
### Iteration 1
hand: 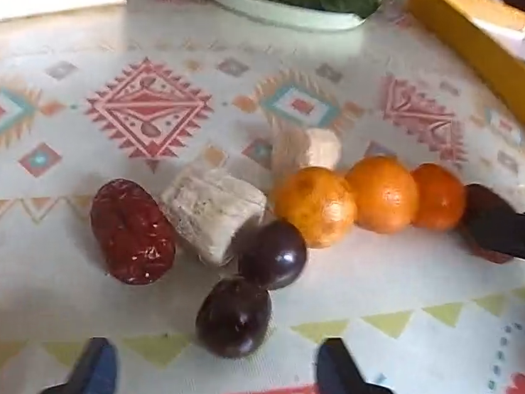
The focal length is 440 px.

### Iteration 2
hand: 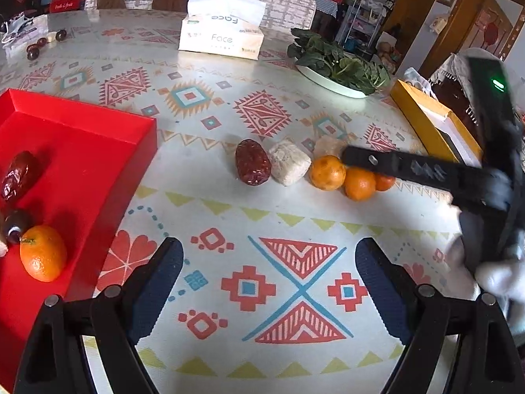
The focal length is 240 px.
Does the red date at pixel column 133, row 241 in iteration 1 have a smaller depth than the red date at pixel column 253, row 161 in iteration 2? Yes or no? Yes
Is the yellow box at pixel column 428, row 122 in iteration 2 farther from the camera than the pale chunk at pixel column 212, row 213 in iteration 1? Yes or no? Yes
